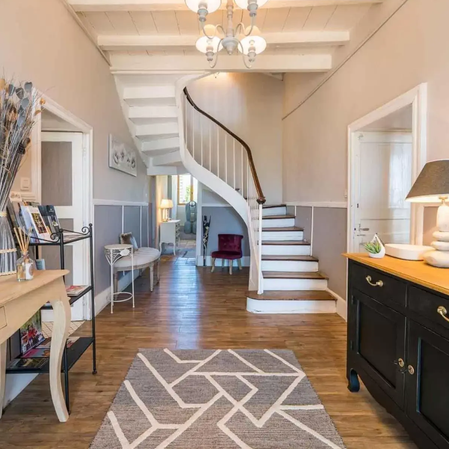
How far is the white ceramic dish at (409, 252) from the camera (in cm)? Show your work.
Edges: (384, 245), (433, 248)
True size ≈ 30.5 cm
Size in pixels = √((433 - 384)² + (248 - 245)²) = 49 px
Focal length ≈ 290 px
Distance = focal length × true size / size in pixels = 290 × 30.5 / 49 = 180.5 cm
